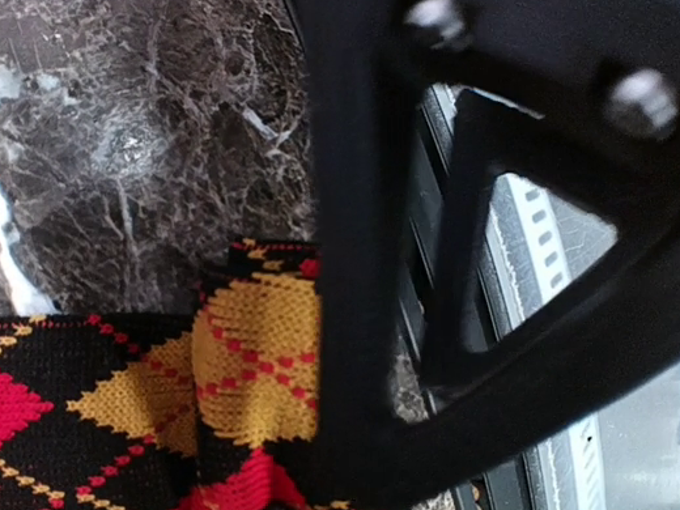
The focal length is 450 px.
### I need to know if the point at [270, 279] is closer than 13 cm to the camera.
Yes.

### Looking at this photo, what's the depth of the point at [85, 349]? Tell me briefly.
That's 7.6 cm.

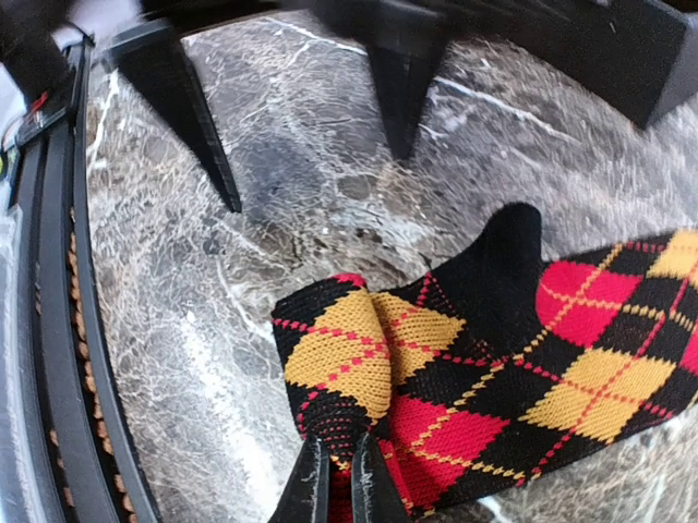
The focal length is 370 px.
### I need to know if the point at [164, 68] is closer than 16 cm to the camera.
Yes.

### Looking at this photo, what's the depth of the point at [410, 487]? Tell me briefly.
That's 9.2 cm.

